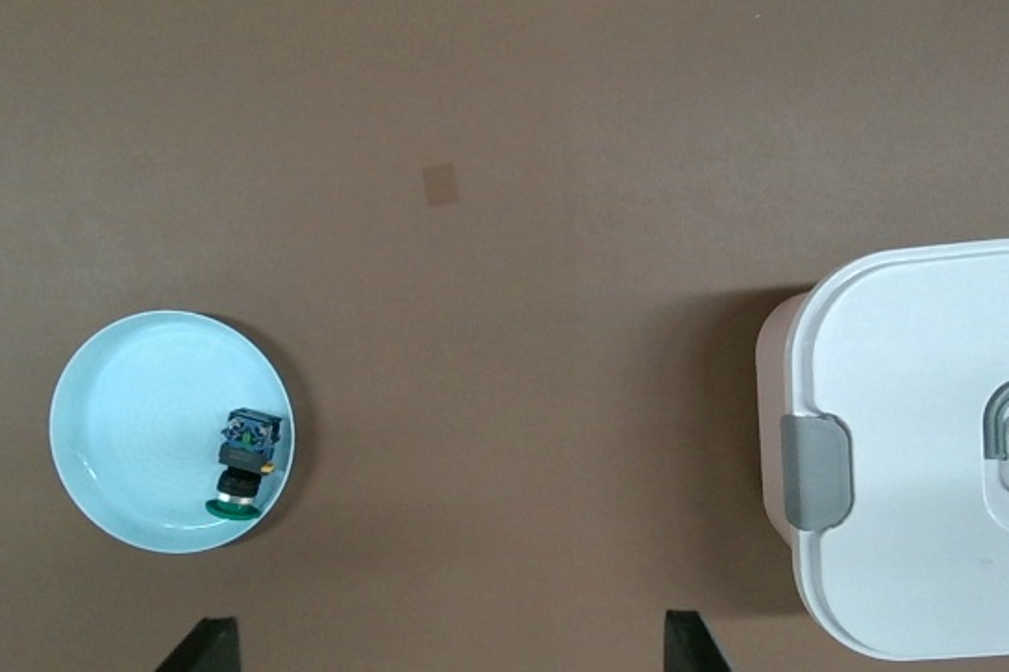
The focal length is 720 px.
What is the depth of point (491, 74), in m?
0.529
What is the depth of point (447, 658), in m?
0.565
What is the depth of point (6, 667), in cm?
56.8
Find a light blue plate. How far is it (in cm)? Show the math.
Pixel: (145, 398)
Endpoints: (172, 311), (172, 552)
Span in pixels = 552 - 311 = 241 px
Physical span ≈ 18.3 cm
Depth = focal length * physical span / span in pixels = 720 * 18.3 / 241 = 54.7 cm
